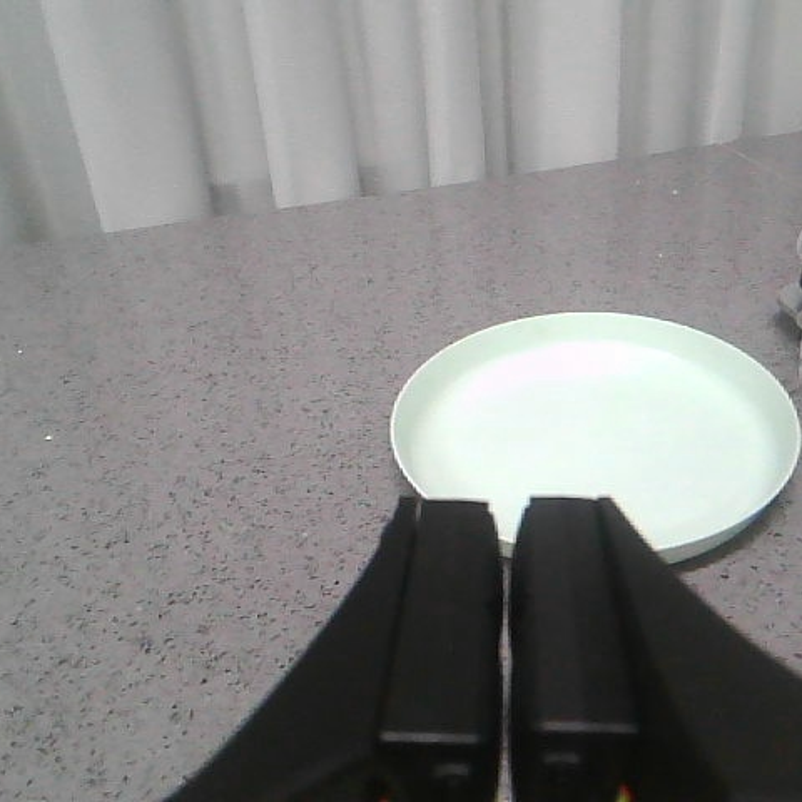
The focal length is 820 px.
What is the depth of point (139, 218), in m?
0.643
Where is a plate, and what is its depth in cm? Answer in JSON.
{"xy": [647, 413], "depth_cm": 39.8}
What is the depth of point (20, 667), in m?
0.293
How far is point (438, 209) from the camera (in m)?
0.655
